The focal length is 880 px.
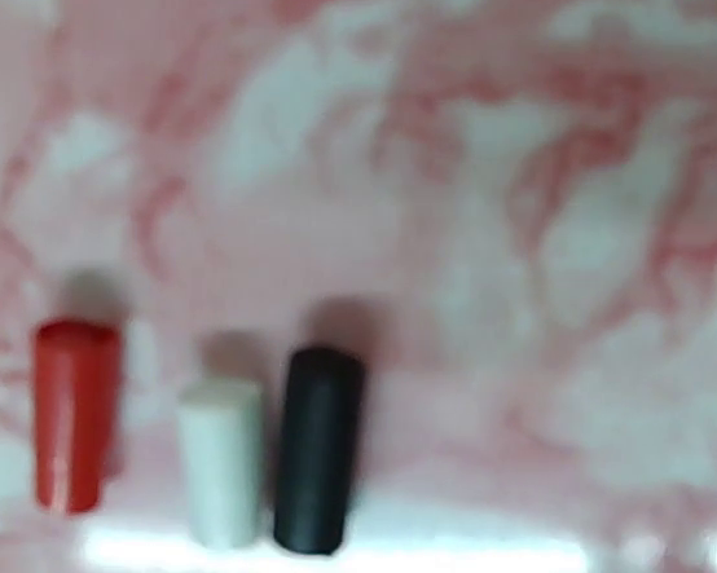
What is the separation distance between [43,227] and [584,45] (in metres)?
0.108

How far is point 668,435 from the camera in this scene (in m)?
0.152

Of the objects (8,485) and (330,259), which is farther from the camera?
(8,485)

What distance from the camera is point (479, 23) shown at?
0.140 m

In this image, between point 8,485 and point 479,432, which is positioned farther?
point 8,485

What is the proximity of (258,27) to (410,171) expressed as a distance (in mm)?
37

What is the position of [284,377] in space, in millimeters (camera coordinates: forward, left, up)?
(163, 14, -17)

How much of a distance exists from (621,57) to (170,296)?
0.306ft

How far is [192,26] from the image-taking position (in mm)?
150

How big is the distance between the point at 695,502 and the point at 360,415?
0.220ft

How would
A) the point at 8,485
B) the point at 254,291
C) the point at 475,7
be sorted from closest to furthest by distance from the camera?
the point at 475,7, the point at 254,291, the point at 8,485

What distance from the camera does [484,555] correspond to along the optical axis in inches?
6.49

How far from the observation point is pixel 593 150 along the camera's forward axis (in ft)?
0.466

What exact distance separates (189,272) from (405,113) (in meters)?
0.050

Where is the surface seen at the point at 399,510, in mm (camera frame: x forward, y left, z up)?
(166, -8, -44)

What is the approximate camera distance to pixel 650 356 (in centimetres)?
14.9

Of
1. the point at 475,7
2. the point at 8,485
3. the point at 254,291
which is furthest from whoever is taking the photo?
the point at 8,485

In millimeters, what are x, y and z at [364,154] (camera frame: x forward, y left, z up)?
(150, -1, 23)

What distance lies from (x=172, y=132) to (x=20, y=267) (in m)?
0.045

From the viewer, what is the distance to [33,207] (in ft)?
0.541

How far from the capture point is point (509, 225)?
5.83 inches

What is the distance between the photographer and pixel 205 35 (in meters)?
0.150
